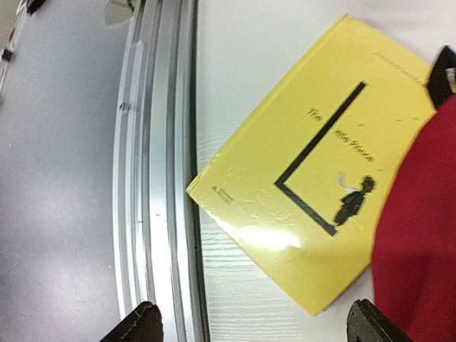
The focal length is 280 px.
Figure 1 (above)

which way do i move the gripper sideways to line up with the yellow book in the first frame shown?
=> right
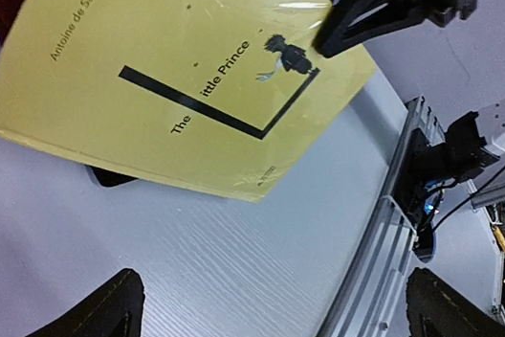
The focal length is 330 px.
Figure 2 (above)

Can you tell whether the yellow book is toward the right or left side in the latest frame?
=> left
